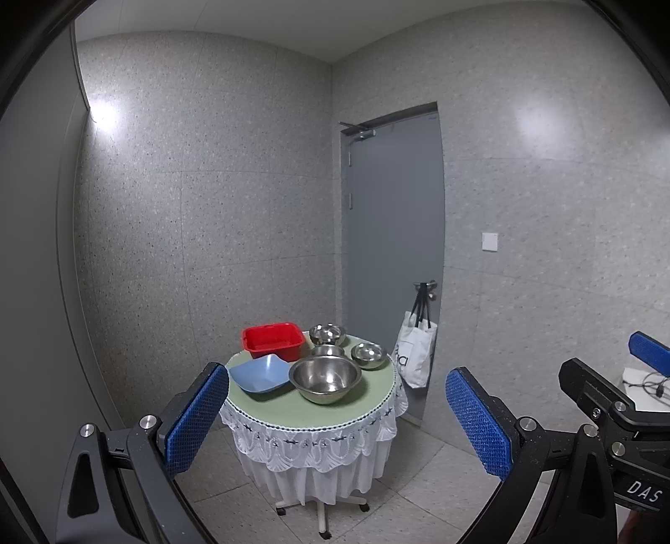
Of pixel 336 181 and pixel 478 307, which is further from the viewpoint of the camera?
pixel 336 181

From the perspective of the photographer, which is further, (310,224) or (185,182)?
(310,224)

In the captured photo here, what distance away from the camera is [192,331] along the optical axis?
4.820 feet

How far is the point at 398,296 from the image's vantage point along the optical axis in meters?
1.631

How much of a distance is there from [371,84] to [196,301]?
1824mm

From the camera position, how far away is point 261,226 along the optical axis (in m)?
1.645

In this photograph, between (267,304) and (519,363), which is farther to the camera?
(267,304)

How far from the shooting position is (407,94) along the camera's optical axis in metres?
1.207

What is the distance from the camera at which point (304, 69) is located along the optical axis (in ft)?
4.863

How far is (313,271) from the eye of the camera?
201.9cm

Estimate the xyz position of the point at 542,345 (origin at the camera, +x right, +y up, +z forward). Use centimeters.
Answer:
(102.8, -30.0, 92.5)

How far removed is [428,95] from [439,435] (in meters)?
2.134

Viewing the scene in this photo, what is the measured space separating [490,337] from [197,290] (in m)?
1.683

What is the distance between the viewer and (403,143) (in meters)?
1.346

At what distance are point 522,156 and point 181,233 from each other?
1.813 m

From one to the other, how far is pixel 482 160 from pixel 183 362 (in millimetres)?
2076

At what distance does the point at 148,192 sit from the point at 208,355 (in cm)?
109.4

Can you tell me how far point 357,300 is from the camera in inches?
76.29

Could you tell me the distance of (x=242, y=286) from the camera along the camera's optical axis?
5.427 ft

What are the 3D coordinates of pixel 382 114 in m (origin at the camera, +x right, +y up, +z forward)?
(0.329, 1.079, 1.394)

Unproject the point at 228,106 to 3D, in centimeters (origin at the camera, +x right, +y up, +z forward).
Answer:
(-62.1, 108.2, 123.9)
